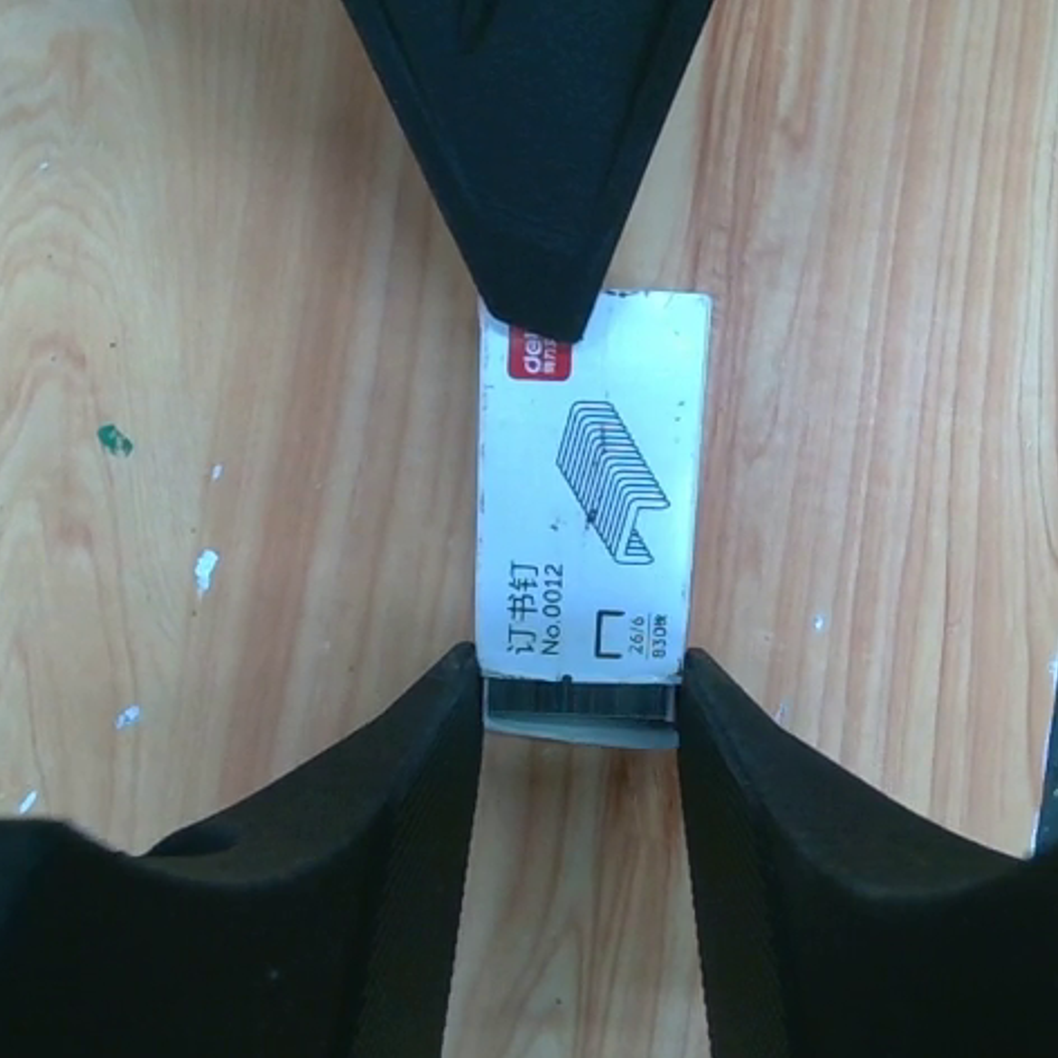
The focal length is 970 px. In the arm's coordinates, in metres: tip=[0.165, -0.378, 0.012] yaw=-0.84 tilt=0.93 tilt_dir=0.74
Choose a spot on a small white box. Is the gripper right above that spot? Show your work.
Small white box: pixel (595, 500)
Going straight down, the gripper lands at: (577, 663)
Offset right in the picture ≈ 0.002 m
Offset up in the picture ≈ 0.023 m
Picture right, in the arm's axes = (cos(yaw), sin(yaw)) = (cos(-0.84), sin(-0.84)) = (0.667, -0.745)
Picture up, in the arm's axes = (-sin(yaw), cos(yaw)) = (0.745, 0.667)
Move = offset right × picture right + offset up × picture up = 0.002 × (0.667, -0.745) + 0.023 × (0.745, 0.667) = (0.018, 0.014) m
New position = tip + move = (0.165, -0.378) + (0.018, 0.014) = (0.183, -0.364) m
Distance to move = √(0.018² + 0.014²) = 0.023 m
Lined up (within 0.02 m)? 0.023 ≥ 0.02, so no
